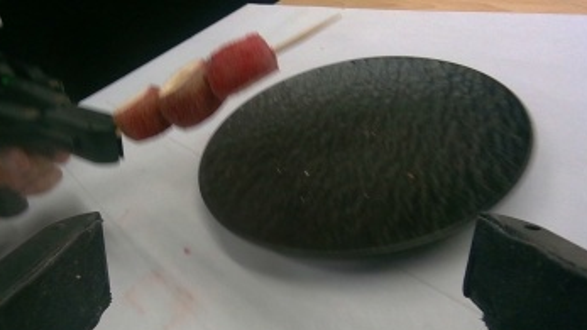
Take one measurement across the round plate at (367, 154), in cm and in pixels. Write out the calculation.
Physical span ≈ 20.0 cm
Edges: (203, 156), (528, 156)
Span in pixels = 528 − 203 = 325 px
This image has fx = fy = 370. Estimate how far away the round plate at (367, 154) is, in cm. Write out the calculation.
Distance from the camera = focal length × physical span ÷ span in pixels = 370 × 20.0 ÷ 325 = 22.8 cm
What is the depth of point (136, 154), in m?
0.356
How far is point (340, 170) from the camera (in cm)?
24.3
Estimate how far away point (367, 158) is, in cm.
24.3
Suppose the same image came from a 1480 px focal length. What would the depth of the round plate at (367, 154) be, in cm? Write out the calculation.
Distance from the camera = focal length × physical span ÷ span in pixels = 1480 × 20.0 ÷ 325 = 91.1 cm
